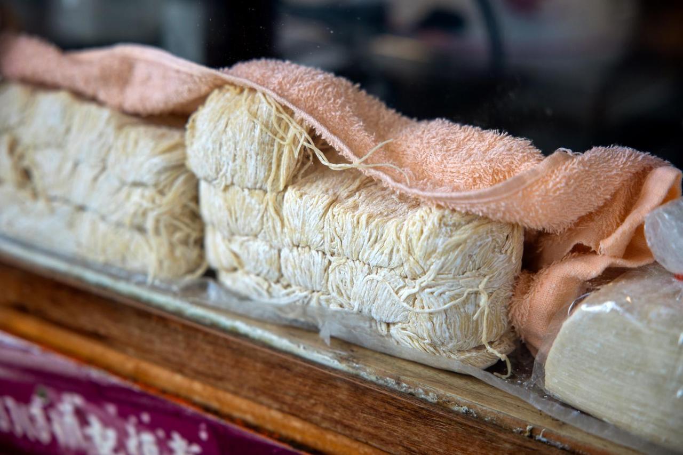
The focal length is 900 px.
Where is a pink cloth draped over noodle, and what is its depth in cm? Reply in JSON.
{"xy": [430, 153], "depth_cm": 59.0}
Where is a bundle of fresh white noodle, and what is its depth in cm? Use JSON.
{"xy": [344, 233], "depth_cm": 59.0}
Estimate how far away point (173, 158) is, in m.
0.668
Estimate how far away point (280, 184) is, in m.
0.613
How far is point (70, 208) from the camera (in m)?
0.734
